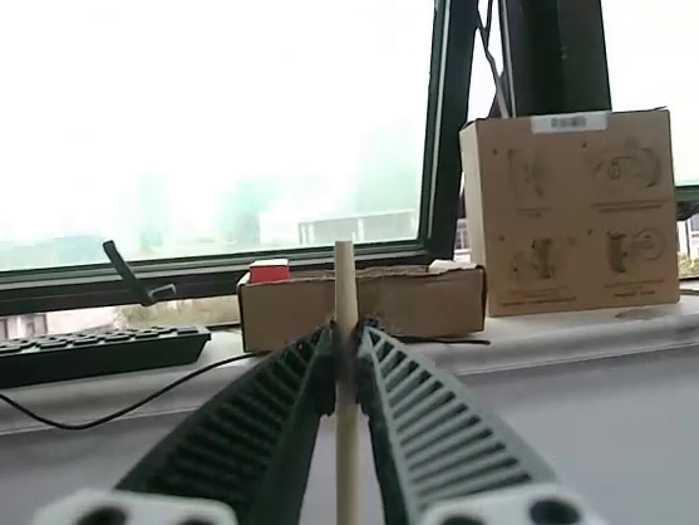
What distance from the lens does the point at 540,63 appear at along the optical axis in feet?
1.972

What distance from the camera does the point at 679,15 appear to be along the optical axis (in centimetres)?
92.1

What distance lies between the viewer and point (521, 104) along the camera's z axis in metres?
0.610

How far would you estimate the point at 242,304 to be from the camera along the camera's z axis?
0.394m

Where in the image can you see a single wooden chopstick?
(343, 274)

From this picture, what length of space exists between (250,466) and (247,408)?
0.014m

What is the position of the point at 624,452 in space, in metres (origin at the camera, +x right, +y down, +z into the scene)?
(0.233, 0.161, 0.484)

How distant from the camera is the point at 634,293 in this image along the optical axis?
20.04 inches

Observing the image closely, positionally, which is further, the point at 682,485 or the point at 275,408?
the point at 682,485

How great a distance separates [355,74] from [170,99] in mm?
237

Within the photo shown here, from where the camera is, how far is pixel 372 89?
74.5 centimetres

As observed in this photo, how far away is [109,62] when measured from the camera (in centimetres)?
67.5

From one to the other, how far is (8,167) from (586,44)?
663mm

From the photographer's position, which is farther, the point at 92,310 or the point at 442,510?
the point at 92,310

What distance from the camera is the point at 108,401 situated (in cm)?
36.7

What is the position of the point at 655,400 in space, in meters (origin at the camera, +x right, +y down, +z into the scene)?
(0.262, 0.117, 0.486)

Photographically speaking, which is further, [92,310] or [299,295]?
[92,310]

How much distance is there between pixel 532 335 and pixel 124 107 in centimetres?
54.0
